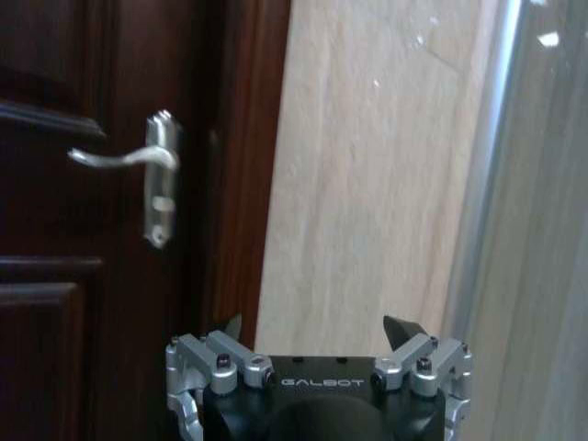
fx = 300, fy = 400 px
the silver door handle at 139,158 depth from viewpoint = 371 mm.
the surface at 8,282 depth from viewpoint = 343 mm.
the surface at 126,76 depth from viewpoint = 388 mm.
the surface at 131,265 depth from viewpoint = 409 mm.
